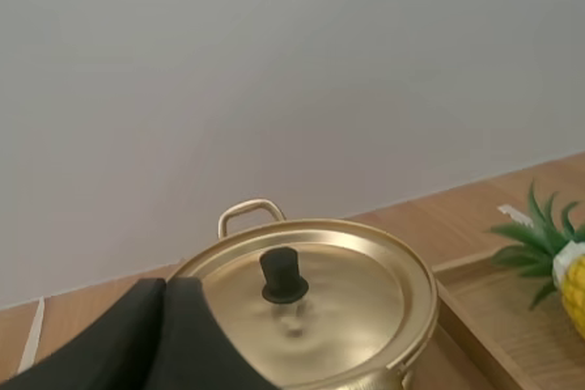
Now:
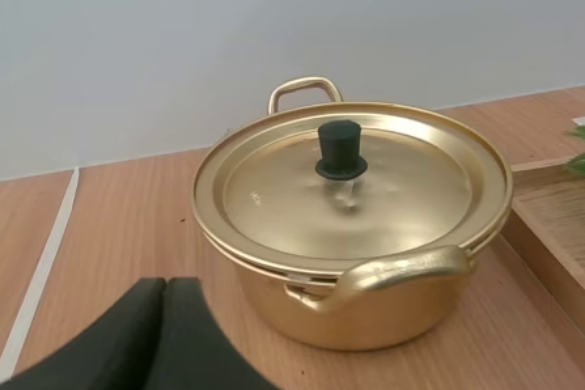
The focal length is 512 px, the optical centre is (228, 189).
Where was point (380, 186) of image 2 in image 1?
[321, 306]
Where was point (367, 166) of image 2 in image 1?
[308, 287]
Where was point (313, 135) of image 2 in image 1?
[260, 256]
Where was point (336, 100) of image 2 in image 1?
[279, 219]
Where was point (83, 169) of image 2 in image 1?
[48, 299]
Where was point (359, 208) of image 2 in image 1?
[304, 330]
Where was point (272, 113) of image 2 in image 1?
[222, 237]
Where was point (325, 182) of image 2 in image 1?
[271, 307]
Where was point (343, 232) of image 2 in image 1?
[291, 355]
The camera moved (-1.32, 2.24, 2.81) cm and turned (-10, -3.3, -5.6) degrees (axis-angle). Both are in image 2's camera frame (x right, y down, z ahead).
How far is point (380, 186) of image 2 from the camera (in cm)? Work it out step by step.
In image 1: (321, 306)
Lens distortion: small
With the camera's turn undone = (321, 306) rotated by (10, 3.3, 5.6) degrees = (342, 225)
Disparity in y = 225 - 186 = 39 px
Pixels from centre = 225 - 189 = 36 px
Depth = (focal length * move down - pixels from centre * move ahead) / disparity = (512 * 2.24 - 36 * 2.81) / 39 = (1146.88 - 101.16) / 39 = 1045.72 / 39 = 26.8 cm
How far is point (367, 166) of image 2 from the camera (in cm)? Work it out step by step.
In image 1: (308, 287)
Lens distortion: small
With the camera's turn undone = (308, 287) rotated by (10, 3.3, 5.6) degrees = (331, 206)
Disparity in y = 206 - 166 = 40 px
Pixels from centre = 206 - 189 = 17 px
Depth = (focal length * move down - pixels from centre * move ahead) / disparity = (512 * 2.24 - 17 * 2.81) / 40 = (1146.88 - 47.77) / 40 = 1099.11 / 40 = 27.5 cm
